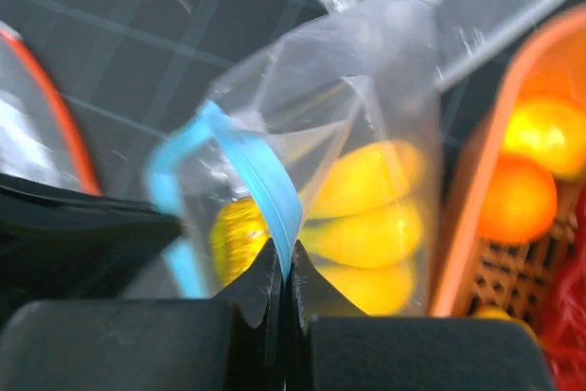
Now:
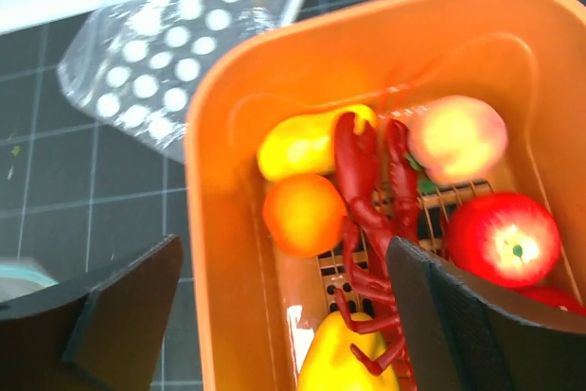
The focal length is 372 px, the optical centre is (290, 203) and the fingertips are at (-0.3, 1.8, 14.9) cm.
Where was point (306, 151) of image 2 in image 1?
[554, 141]
